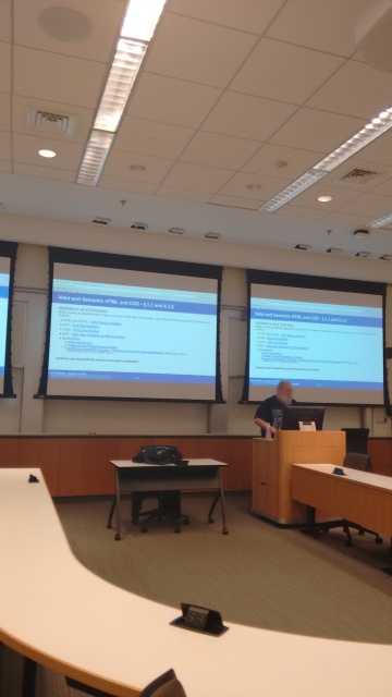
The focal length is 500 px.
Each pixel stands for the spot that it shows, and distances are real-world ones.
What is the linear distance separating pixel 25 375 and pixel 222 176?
3.50 m

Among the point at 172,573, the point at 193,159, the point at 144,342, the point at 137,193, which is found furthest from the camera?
the point at 144,342

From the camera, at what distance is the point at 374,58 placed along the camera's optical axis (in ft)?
8.87

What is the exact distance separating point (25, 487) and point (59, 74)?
2764mm

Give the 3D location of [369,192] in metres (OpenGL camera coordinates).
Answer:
(1.80, 1.62, -5.21)

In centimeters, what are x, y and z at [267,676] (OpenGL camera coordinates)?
(15, -69, -106)

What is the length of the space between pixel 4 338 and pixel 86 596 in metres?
5.29

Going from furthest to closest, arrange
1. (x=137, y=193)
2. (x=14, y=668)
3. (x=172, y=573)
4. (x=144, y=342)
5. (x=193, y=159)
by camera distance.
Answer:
(x=144, y=342), (x=137, y=193), (x=193, y=159), (x=172, y=573), (x=14, y=668)

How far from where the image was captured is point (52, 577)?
1.61 metres

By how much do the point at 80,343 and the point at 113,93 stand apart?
11.2ft

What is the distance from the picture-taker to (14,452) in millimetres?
5918

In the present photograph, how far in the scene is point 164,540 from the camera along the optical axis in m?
4.61

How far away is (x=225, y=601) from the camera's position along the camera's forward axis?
320cm

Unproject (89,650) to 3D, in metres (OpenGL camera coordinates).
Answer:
(-0.24, -0.69, -1.15)

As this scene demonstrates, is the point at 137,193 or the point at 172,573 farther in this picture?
the point at 137,193

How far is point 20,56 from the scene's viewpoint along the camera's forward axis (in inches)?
128

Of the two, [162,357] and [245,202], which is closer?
[245,202]

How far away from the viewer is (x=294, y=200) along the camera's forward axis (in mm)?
5523

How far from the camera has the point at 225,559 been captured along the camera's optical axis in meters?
4.10

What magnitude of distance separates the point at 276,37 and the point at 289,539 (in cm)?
404

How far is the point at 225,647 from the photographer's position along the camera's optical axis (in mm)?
1187

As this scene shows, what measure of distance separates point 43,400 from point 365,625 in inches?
185

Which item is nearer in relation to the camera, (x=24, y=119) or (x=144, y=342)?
(x=24, y=119)
